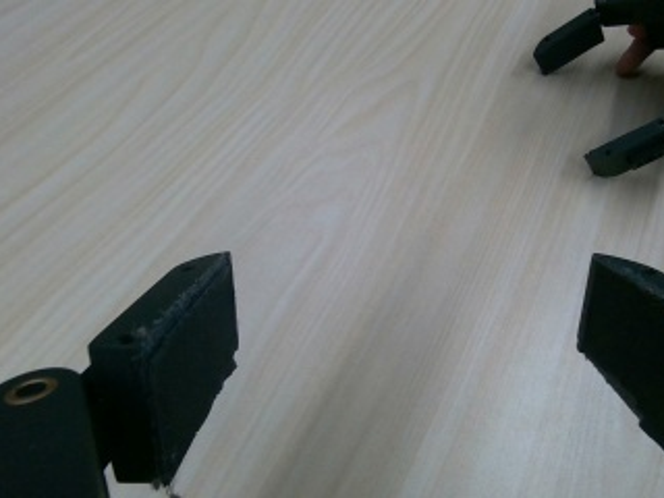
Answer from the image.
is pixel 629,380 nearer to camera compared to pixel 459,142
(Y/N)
Y
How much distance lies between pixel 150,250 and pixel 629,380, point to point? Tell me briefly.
Measured in 3D, the distance from pixel 150,250 to pixel 629,380 is 19.9 centimeters.
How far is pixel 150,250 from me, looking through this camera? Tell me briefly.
The distance from the camera to pixel 150,250 is 21.9 centimeters.
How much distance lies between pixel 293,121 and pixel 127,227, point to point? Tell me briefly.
The distance separating pixel 293,121 and pixel 127,227 is roughly 10.5 centimeters.
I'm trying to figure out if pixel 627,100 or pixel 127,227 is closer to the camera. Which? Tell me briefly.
For pixel 627,100 versus pixel 127,227, closer to the camera is pixel 127,227.
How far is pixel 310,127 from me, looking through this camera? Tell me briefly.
Along the camera's viewing axis, pixel 310,127 is 26.0 centimeters out.
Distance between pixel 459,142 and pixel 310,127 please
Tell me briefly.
Measured point to point, pixel 459,142 and pixel 310,127 are 8.7 centimeters apart.
